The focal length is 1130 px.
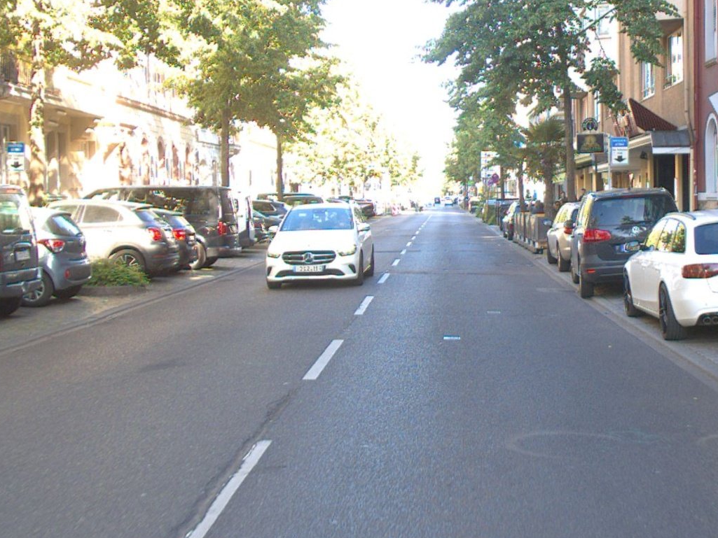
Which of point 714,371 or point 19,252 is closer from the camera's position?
point 714,371

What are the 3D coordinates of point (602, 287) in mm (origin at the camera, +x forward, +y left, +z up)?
(19478, -4253, -330)

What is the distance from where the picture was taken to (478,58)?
29.3 m

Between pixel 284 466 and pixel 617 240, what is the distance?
1236 centimetres

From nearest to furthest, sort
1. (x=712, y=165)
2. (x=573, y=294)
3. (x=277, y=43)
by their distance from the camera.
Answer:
(x=573, y=294), (x=712, y=165), (x=277, y=43)

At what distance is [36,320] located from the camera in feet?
54.6

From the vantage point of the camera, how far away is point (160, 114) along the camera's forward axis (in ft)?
164

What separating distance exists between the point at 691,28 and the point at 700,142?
3318mm

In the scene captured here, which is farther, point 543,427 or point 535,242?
point 535,242

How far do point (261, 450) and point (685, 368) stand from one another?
192 inches

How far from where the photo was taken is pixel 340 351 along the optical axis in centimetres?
1189

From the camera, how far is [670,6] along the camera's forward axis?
3321 cm

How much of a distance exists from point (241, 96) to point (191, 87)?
7.93ft

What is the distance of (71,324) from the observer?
53.5ft

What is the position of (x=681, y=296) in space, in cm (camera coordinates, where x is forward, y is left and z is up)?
(1220, -355, -30)

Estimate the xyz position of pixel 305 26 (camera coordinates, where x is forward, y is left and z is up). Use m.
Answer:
(37.59, 1.76, 7.66)

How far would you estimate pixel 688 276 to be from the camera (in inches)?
475

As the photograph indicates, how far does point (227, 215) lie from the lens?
27.9 metres

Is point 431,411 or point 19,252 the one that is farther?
point 19,252

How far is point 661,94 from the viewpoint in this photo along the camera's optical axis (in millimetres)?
36891

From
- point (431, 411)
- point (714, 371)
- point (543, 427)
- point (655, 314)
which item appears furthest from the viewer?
point (655, 314)

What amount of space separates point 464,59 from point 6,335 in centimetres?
2004

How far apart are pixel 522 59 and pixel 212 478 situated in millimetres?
24727
